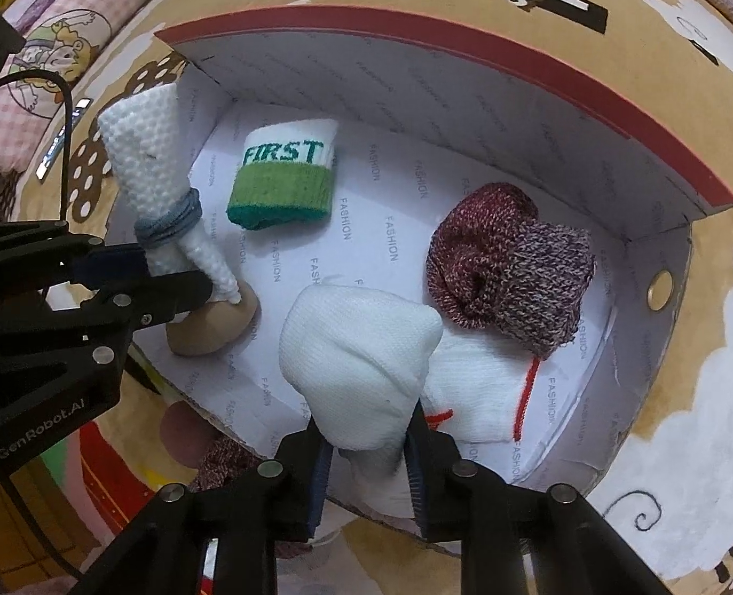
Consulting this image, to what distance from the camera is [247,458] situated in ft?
0.483

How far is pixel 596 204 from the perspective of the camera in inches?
4.86

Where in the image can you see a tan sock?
(210, 327)

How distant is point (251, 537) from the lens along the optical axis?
0.048 m

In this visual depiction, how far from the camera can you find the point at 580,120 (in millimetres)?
80

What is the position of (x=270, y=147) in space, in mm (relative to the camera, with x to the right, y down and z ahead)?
(-47, -75, 145)

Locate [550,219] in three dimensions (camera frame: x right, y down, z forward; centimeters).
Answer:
(9.2, -4.1, 14.3)

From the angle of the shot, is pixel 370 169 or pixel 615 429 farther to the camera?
pixel 370 169

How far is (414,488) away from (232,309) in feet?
0.399

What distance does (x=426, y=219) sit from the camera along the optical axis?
0.159 meters

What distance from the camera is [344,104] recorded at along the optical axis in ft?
0.530

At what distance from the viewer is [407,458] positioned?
0.087 meters

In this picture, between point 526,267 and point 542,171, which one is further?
point 542,171

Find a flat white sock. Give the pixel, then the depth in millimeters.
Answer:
(472, 397), 122 millimeters

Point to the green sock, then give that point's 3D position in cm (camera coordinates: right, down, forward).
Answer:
(285, 178), at (-3.8, -5.6, 14.3)

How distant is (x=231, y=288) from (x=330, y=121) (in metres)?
0.094

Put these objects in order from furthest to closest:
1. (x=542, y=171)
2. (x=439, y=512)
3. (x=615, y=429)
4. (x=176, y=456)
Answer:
(x=176, y=456), (x=542, y=171), (x=615, y=429), (x=439, y=512)

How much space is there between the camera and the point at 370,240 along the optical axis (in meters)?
0.164

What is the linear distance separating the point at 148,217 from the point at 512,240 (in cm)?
13.0

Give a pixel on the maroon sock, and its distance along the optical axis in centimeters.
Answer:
[509, 269], 10.1 centimeters

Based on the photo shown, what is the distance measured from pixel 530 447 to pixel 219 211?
225mm
